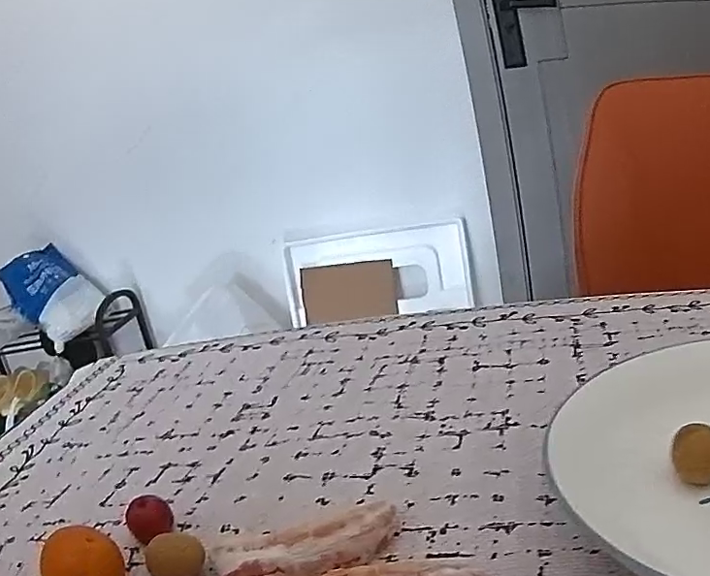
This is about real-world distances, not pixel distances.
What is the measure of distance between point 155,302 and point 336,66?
838 millimetres

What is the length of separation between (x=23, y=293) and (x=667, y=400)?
185.9cm

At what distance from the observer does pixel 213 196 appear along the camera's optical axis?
1.900 meters

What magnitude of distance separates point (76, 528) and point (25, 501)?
131 millimetres

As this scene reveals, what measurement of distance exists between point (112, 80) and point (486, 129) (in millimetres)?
996

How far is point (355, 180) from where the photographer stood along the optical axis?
1.803 meters

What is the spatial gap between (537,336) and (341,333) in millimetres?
160

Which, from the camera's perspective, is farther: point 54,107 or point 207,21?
point 54,107

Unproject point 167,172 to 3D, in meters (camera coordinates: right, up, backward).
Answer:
(-0.501, 0.324, -1.907)

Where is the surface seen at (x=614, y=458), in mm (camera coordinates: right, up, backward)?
(117, -73, -304)

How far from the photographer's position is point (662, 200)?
0.722 metres

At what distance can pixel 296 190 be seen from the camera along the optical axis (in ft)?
6.057

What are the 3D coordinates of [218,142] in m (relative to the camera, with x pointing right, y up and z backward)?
(-0.351, 0.388, -1.853)

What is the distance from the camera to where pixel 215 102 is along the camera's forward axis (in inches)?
71.57

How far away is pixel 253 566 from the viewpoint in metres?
0.288

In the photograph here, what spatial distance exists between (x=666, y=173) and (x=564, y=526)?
552mm

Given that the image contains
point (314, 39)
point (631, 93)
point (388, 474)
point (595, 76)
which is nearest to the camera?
point (388, 474)

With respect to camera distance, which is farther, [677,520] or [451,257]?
[451,257]

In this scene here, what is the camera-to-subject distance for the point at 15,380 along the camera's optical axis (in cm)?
203.1

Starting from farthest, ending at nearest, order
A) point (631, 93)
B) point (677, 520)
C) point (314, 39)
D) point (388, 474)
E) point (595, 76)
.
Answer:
point (314, 39), point (595, 76), point (631, 93), point (388, 474), point (677, 520)

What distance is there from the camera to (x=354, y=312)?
183.2 cm

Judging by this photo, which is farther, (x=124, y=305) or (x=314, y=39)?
(x=124, y=305)

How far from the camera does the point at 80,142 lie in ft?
6.336
